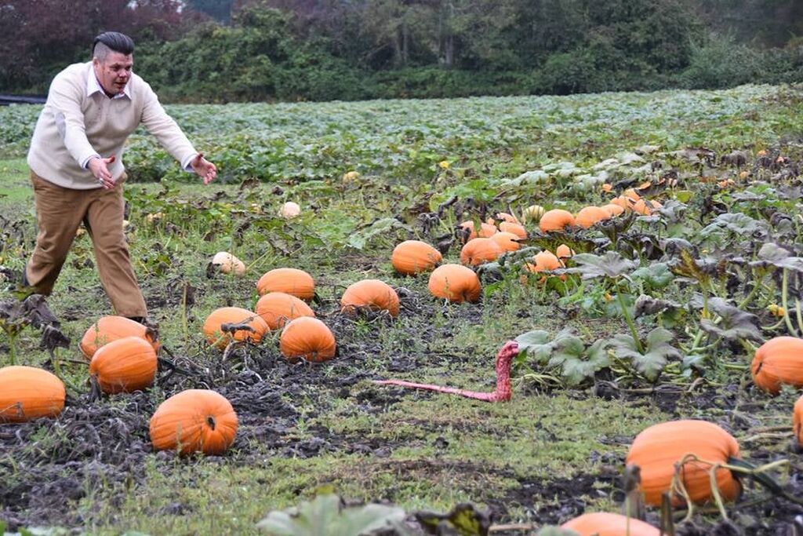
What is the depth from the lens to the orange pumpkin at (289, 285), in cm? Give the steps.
Edges: (257, 282), (315, 289)
Actual size parallel to the image plane: about 31.7 cm
Size in pixels = sqrt((315 - 257)^2 + (289 - 282)^2) = 58 px
Focal length: about 2050 px
Distance from the camera = focal length * actual size / size in pixels = 2050 * 31.7 / 58 = 1120.4 cm
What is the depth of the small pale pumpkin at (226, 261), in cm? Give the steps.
Edges: (214, 255), (243, 273)
Actual size parallel to the image plane: about 22.5 cm
Size in pixels = sqrt((243 - 214)^2 + (273 - 255)^2) = 34 px
Distance from the camera = focal length * actual size / size in pixels = 2050 * 22.5 / 34 = 1356.6 cm
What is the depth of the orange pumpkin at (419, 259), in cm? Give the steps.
Edges: (390, 258), (442, 258)
Actual size parallel to the image plane: about 31.6 cm
Size in pixels = 442 - 390 = 52 px
Distance from the camera = focal length * actual size / size in pixels = 2050 * 31.6 / 52 = 1245.8 cm
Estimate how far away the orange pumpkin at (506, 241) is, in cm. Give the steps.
Edges: (490, 237), (518, 237)
Actual size parallel to the image plane: about 17.2 cm
Size in pixels = 518 - 490 = 28 px
Distance from the camera = focal length * actual size / size in pixels = 2050 * 17.2 / 28 = 1259.3 cm
